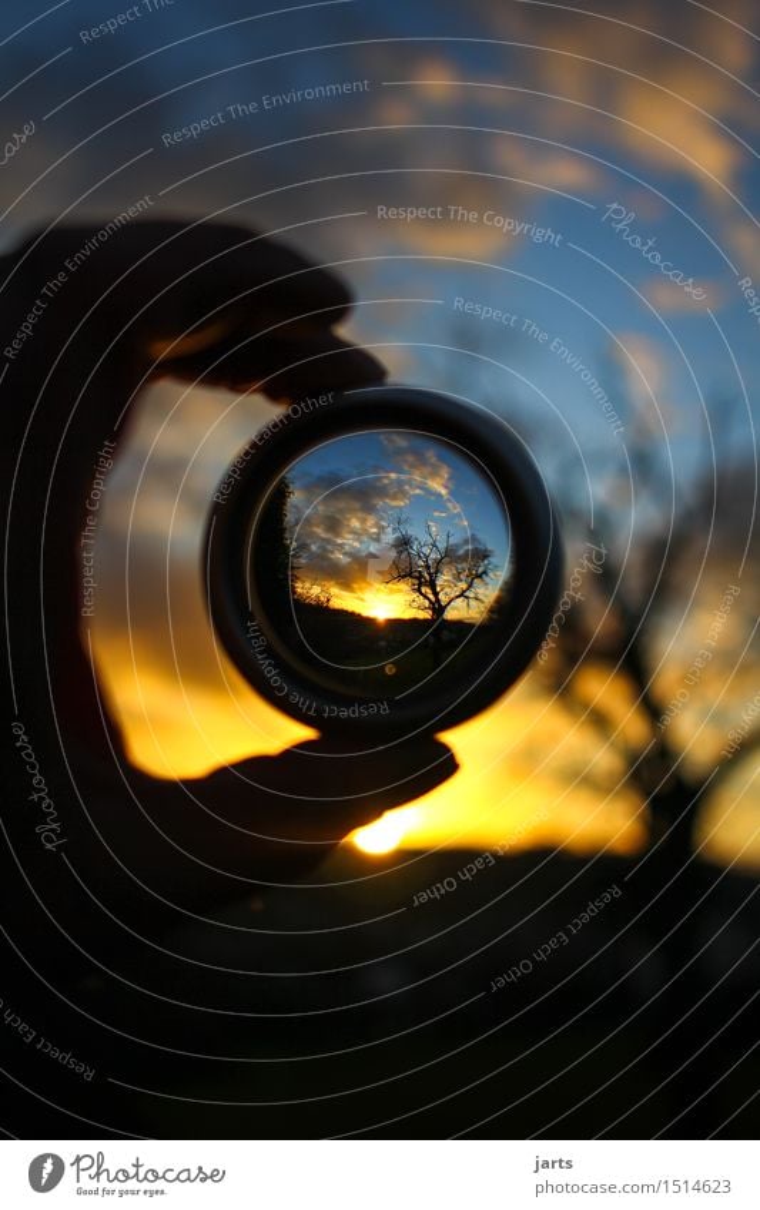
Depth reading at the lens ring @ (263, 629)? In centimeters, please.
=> Around 22.3cm.
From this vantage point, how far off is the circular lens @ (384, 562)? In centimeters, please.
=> Around 21.8cm.
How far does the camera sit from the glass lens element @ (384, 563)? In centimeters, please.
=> Around 21.8cm.
